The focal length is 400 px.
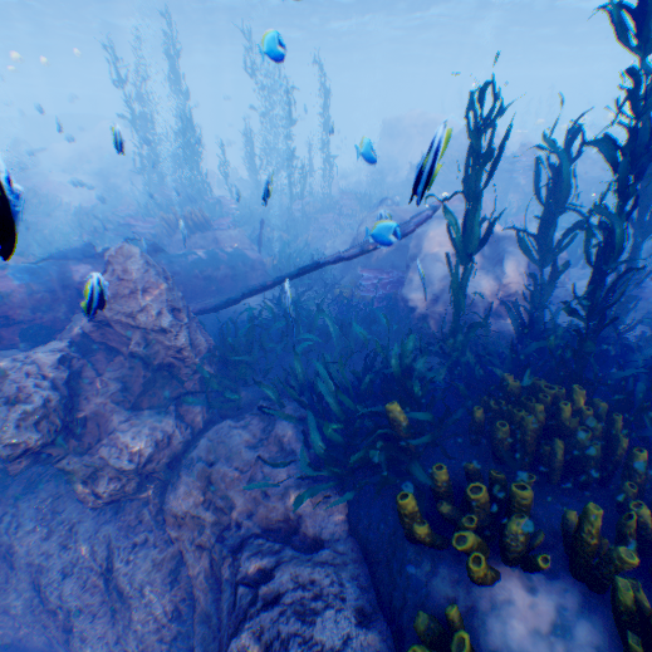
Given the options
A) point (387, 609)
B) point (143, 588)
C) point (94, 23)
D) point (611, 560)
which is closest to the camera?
point (611, 560)

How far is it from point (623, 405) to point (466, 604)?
117 inches

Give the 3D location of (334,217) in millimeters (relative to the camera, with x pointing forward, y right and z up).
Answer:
(18276, 447, 4921)

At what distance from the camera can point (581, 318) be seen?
176 inches

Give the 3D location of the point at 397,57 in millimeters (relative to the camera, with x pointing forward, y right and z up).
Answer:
(47166, 8608, 31921)

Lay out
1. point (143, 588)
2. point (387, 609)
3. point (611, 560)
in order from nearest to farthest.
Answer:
point (611, 560) → point (387, 609) → point (143, 588)

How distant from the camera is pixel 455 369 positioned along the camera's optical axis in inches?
234

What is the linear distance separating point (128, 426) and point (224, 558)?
2353mm

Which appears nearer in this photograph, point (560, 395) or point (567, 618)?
point (567, 618)

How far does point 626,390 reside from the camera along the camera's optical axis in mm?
4639

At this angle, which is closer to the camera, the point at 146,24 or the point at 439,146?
the point at 439,146

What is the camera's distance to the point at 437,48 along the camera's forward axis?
42.9 m

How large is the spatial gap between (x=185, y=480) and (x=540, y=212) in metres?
15.3

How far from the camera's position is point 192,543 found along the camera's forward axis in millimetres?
4854

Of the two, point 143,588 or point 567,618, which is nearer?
point 567,618

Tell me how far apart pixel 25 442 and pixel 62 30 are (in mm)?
43917

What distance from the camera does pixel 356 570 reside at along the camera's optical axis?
12.4ft

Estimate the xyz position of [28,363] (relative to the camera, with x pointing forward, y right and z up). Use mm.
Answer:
(5559, -3932, -499)

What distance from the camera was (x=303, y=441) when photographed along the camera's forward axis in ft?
16.5

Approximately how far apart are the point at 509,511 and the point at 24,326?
25.2 feet

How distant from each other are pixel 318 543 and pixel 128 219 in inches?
616

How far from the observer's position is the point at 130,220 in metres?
15.2

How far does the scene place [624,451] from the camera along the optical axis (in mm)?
3956
